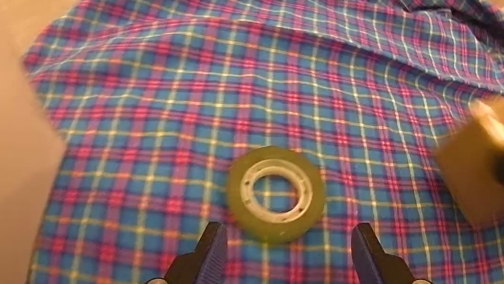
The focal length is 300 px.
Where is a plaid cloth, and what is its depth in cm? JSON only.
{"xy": [177, 69], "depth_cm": 18.1}
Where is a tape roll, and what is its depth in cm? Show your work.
Pixel: (273, 227)
Endpoints: (227, 194), (325, 194)
Size in the image = 325 − 227 = 98 px
True size ≈ 4.8 cm
Distance from the camera = focal length × true size / size in the image = 300 × 4.8 / 98 = 14.7 cm
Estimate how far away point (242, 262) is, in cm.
12.6
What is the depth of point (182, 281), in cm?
7.7
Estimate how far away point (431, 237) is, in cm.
15.0
